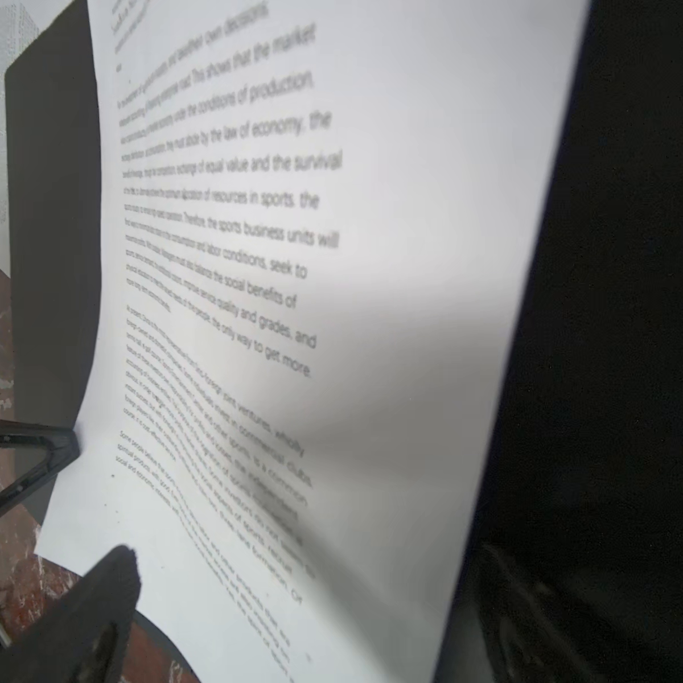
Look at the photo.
> From the wrist cam's point of view, where is the white printed sheet at (360, 296) relative to the gripper's aim, horizontally and vertically? Measure in centimetres. Return JSON. Count right and up as positive.
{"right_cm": 1.4, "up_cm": 5.7}
> Along the gripper's pointing direction, how far is the fingertip plane from the white printed sheet at (360, 296)? Measure in centimetres. Return JSON.
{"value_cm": 2.0}
